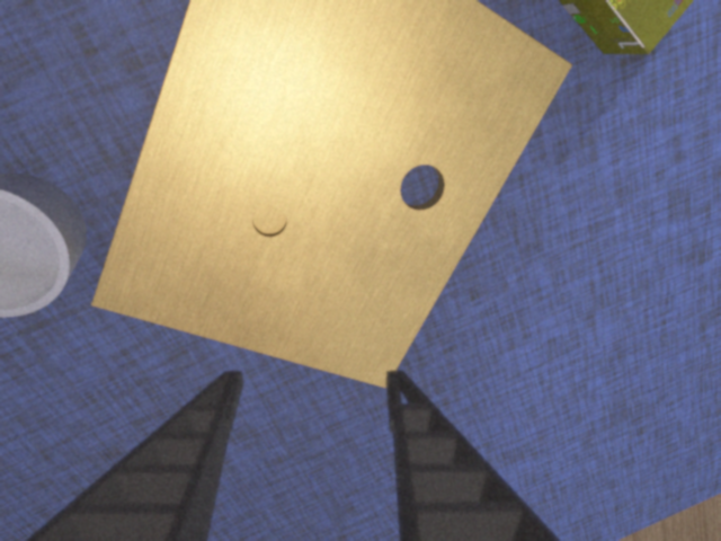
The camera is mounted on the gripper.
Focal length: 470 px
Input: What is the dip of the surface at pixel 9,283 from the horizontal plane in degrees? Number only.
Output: 85
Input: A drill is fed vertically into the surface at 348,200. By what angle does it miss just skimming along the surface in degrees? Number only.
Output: 90
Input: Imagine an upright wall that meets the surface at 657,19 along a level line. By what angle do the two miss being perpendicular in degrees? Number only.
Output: 0
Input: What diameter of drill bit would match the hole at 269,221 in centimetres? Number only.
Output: 1.8
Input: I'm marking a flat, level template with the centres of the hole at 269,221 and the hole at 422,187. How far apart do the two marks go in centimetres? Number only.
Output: 8.5
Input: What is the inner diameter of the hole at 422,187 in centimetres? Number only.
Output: 2.6
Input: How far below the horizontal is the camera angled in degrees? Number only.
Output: 63
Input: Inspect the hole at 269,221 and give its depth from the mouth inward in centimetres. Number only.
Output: 0.6
